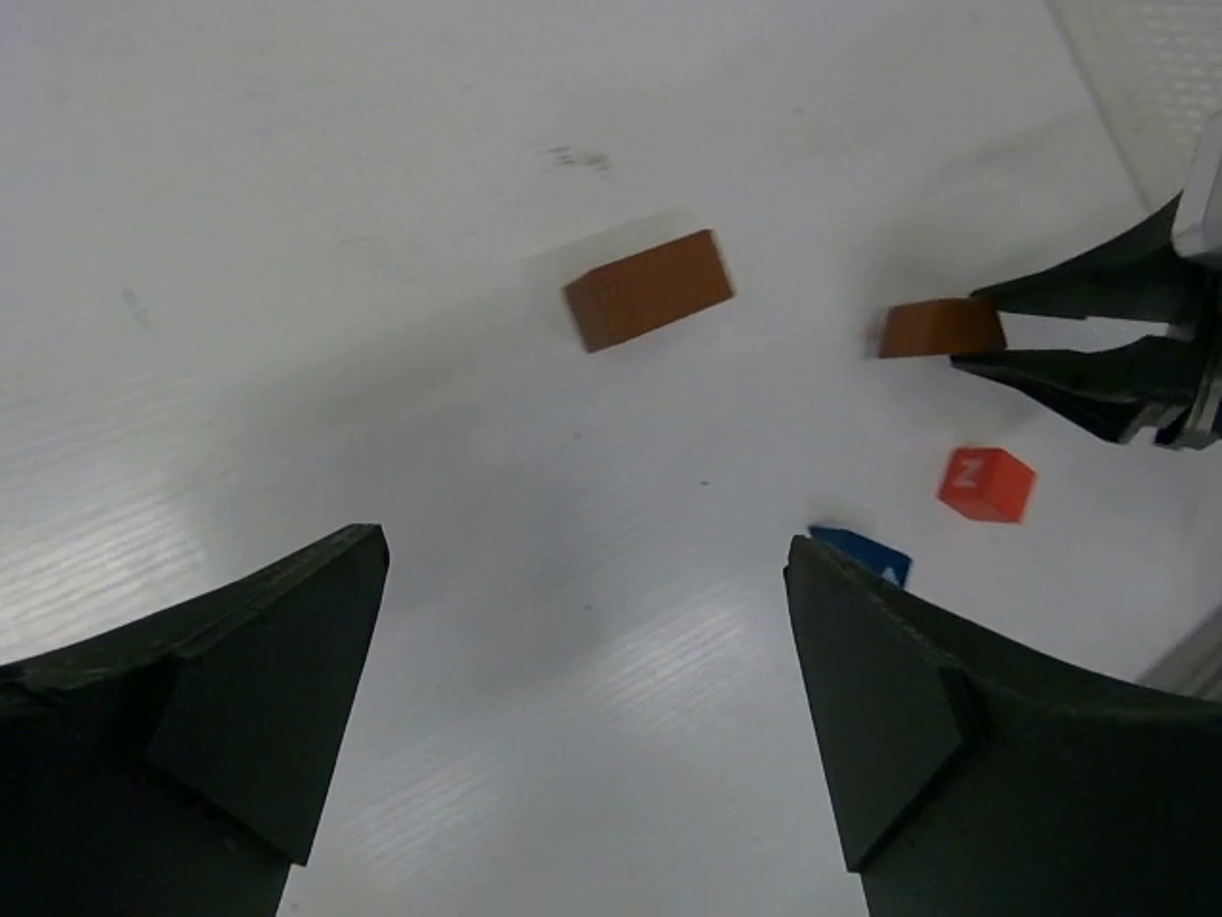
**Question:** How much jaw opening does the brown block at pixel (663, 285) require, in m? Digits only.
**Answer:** 0.028

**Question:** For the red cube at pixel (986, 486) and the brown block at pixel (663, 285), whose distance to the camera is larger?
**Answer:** red cube

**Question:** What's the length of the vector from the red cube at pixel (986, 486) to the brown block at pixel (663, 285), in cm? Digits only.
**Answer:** 19.7

